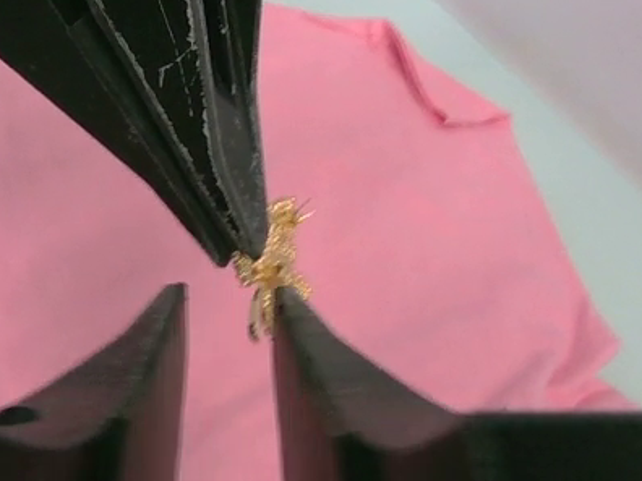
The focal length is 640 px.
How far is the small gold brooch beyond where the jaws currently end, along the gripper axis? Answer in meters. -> roughly 0.016 m
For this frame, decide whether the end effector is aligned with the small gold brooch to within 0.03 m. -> yep
